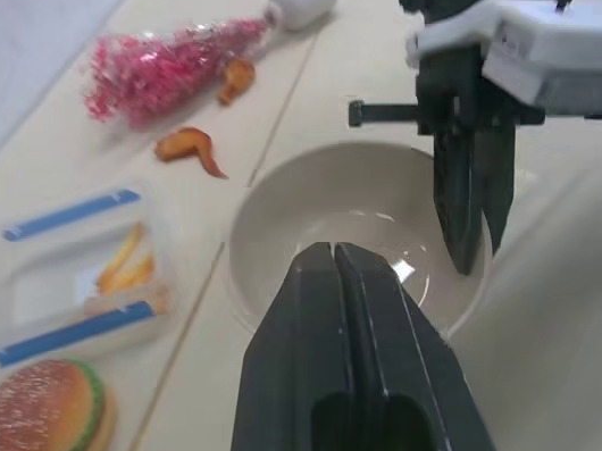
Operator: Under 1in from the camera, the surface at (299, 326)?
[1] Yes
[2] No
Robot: [2] No
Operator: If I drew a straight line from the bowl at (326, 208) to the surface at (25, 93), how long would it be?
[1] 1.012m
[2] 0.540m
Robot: [2] 0.540m
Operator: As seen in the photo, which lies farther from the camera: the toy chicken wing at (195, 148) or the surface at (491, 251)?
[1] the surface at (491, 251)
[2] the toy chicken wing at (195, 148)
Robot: [2] the toy chicken wing at (195, 148)
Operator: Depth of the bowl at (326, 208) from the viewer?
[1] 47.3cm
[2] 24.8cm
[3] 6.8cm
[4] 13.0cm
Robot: [2] 24.8cm
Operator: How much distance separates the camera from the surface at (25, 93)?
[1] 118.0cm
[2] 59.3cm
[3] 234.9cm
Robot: [2] 59.3cm
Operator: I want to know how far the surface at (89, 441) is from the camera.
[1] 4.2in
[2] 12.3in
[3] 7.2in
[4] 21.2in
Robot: [2] 12.3in
